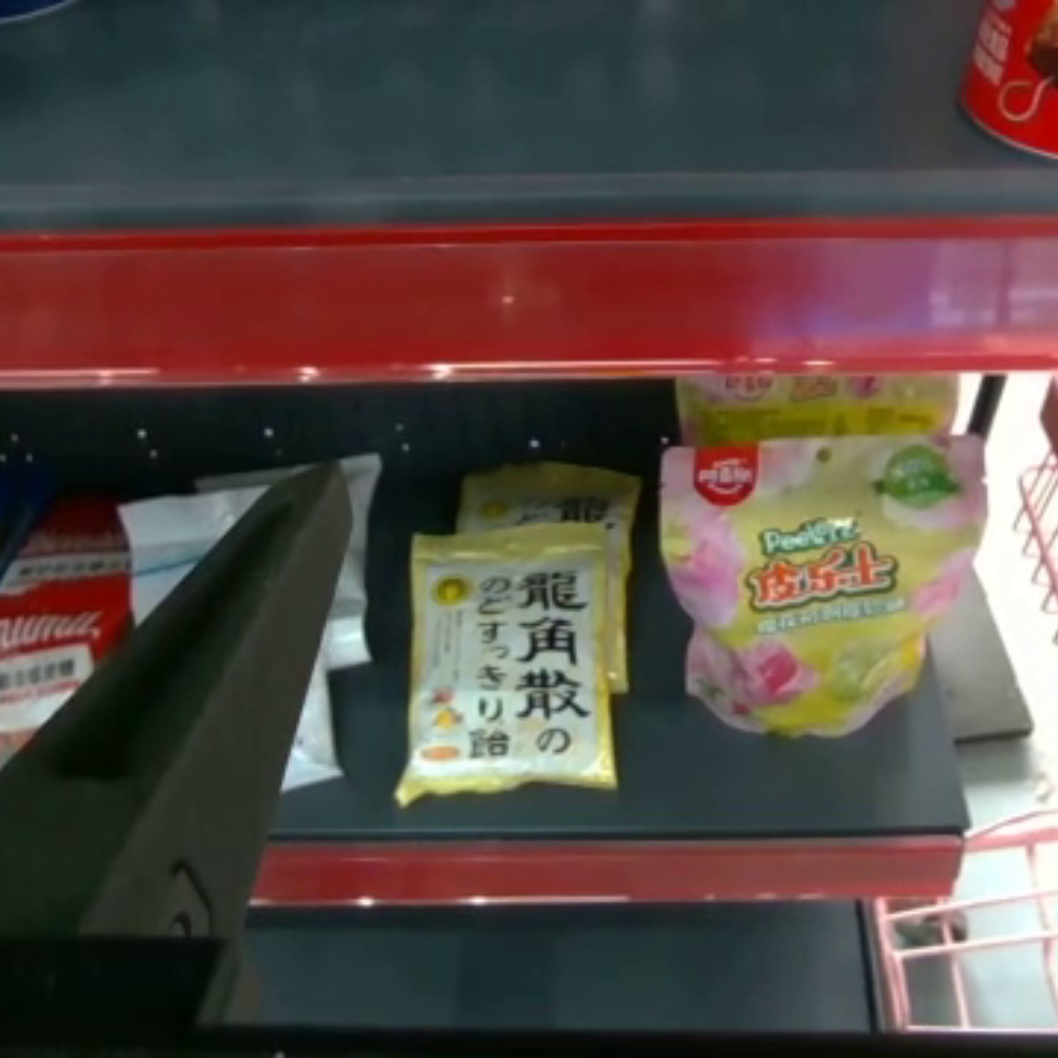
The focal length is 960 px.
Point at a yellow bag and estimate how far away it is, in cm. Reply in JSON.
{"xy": [509, 695], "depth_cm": 62.4}
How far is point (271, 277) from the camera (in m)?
0.25
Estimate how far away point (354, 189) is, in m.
0.25
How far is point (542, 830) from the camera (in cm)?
59.5
